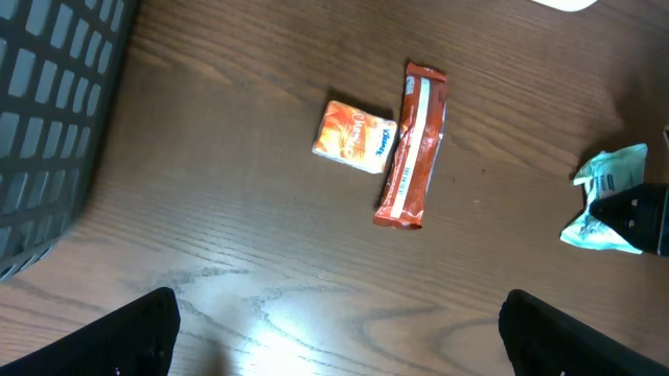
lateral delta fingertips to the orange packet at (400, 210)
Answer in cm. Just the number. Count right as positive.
6.5

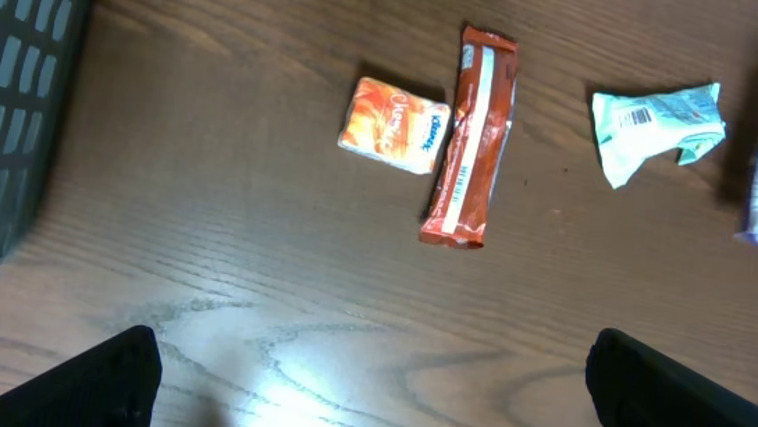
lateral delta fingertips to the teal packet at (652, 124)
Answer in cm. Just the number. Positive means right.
22.8

